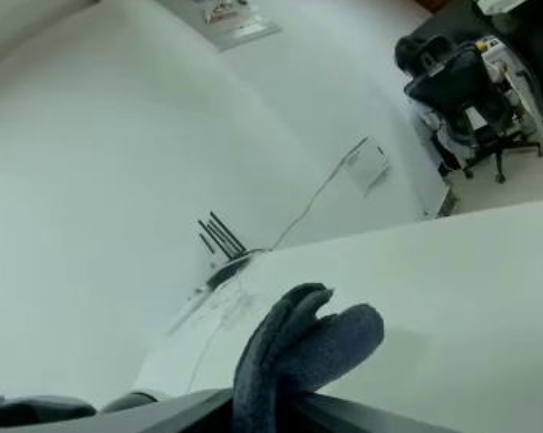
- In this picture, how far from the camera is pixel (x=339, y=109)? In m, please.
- Roughly 1.240m.
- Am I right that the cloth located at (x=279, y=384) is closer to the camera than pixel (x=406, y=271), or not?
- Yes.
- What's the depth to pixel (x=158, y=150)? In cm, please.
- Maybe 103.9cm.
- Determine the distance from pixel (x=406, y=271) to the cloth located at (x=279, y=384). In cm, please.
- Estimated: 17.7cm.
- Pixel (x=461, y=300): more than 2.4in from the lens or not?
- Yes.
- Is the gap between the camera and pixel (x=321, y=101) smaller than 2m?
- Yes.
